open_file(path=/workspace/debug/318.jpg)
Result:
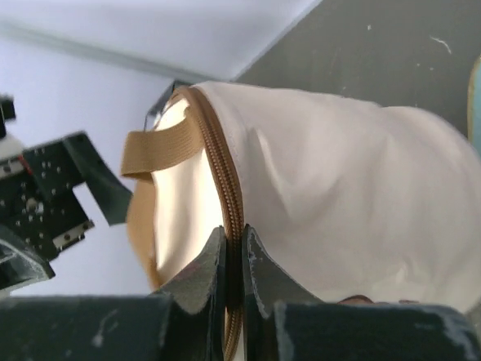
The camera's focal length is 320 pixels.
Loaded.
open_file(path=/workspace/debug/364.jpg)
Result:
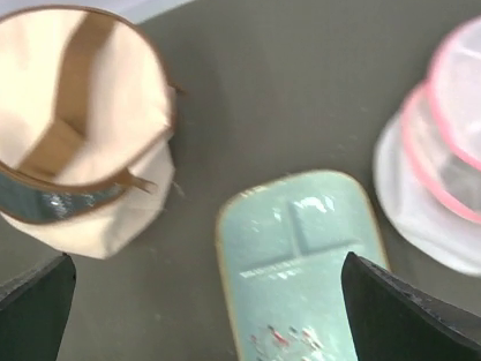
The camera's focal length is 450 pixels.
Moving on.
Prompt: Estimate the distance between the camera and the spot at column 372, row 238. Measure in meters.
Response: Approx. 0.374 m

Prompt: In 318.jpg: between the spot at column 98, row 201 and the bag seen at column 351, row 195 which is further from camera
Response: The spot at column 98, row 201

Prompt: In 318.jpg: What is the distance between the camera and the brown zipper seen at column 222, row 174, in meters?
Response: Approx. 0.127 m

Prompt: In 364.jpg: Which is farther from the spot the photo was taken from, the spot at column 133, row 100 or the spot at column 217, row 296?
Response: The spot at column 217, row 296

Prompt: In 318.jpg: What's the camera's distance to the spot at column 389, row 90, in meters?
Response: Approx. 0.425 m

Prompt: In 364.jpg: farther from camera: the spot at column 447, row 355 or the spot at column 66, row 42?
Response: The spot at column 66, row 42

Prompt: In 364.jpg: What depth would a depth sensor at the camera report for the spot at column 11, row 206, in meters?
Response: Approx. 0.320 m

